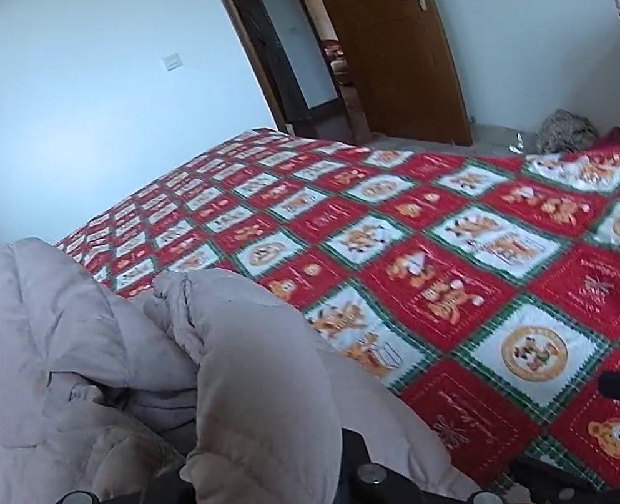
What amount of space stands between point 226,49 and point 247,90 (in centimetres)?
29.4

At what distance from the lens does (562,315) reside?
259 mm

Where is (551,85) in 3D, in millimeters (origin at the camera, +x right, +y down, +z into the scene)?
(1203, -859, 1510)

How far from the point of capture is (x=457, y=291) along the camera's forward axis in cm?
32.8

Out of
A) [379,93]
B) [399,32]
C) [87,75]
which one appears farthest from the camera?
[379,93]

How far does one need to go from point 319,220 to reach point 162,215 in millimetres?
485

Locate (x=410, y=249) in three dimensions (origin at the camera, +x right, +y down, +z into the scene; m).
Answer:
(0.108, -0.004, 0.405)

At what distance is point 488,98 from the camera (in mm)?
1904

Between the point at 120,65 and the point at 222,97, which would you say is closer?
the point at 120,65

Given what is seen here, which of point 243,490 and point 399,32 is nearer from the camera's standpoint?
point 243,490

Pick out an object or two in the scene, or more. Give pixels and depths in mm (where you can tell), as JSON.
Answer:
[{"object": "beige quilted coat", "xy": [74, 342]}, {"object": "red patchwork bedspread", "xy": [492, 268], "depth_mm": 335}]

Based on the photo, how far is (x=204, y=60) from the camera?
2.019 meters

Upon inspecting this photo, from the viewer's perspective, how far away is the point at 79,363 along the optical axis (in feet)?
0.444

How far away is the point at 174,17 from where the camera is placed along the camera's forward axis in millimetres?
1847

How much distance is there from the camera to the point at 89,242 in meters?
0.948

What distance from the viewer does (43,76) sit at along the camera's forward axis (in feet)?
5.206

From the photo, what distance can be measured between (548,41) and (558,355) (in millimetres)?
1860

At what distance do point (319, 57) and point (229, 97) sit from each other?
7.476 ft
